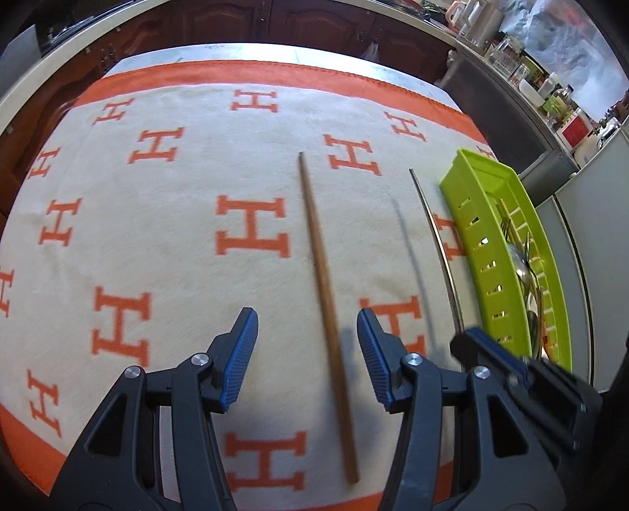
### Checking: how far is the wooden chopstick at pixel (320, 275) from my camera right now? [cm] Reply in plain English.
Somewhere near 14.9cm.

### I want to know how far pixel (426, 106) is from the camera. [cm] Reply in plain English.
Its depth is about 29.5cm.

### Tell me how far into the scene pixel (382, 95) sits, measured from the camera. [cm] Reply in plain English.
Depth: 27.1cm.

